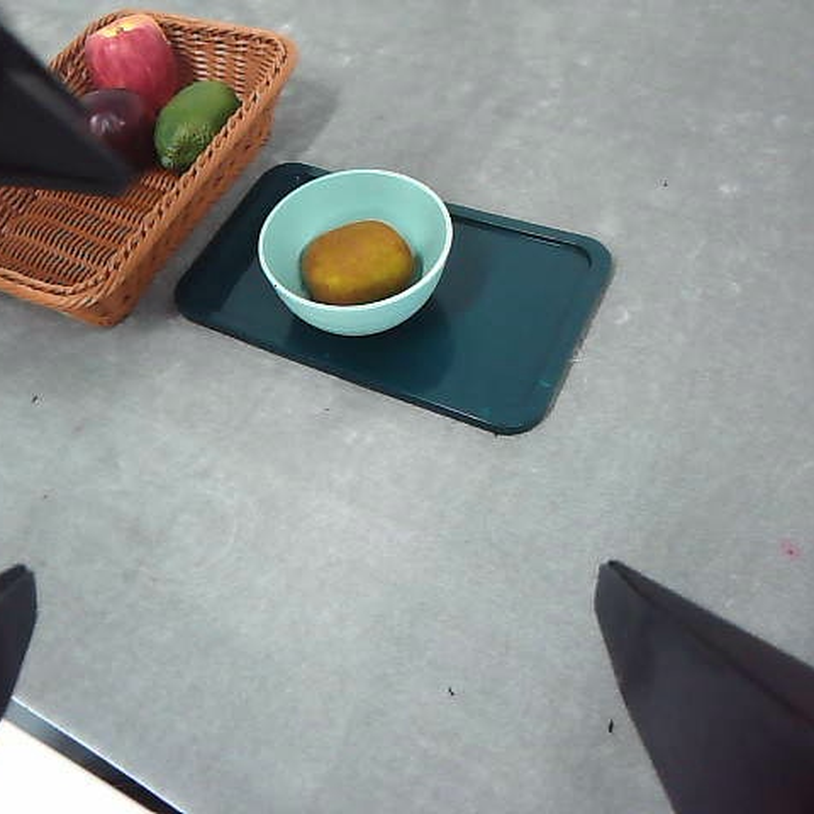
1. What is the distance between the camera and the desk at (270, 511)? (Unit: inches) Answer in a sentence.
The camera sees the desk at (270, 511) at a depth of 17.4 inches.
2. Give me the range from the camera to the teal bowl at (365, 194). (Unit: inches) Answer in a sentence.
Looking through the camera, the teal bowl at (365, 194) is about 20.0 inches away.
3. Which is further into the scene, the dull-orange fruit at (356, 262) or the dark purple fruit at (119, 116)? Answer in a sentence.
Comparing the dull-orange fruit at (356, 262) with the dark purple fruit at (119, 116), the object at greater depth is the dark purple fruit.
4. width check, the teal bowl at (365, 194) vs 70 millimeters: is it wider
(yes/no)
Yes.
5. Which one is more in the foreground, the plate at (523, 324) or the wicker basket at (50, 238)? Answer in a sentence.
Between the plate at (523, 324) and the wicker basket at (50, 238), the one that comes first in depth is the plate.
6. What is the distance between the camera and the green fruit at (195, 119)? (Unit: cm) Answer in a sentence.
From where the picture was taken, the green fruit at (195, 119) is about 55.7 centimeters away.
